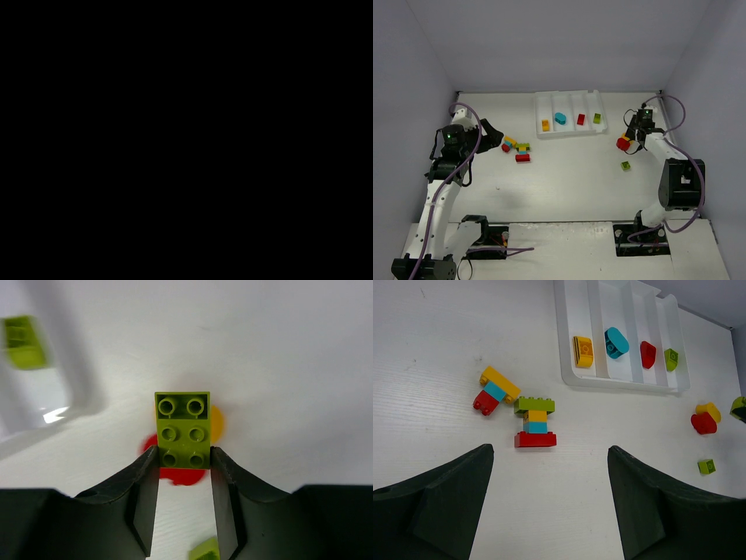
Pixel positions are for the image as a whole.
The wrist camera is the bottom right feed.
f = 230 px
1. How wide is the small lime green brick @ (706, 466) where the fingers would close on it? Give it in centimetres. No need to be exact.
My estimate is 4 centimetres.
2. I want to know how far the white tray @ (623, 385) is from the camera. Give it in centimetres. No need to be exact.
Somewhere near 47 centimetres.
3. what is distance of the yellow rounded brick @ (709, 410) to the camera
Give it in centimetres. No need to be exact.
About 58 centimetres.
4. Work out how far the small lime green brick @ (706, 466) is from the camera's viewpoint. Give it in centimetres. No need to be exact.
It's 56 centimetres away.
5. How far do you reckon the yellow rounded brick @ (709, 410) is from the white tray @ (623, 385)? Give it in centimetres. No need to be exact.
Just about 28 centimetres.
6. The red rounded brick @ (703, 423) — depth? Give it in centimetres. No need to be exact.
Depth: 57 centimetres.
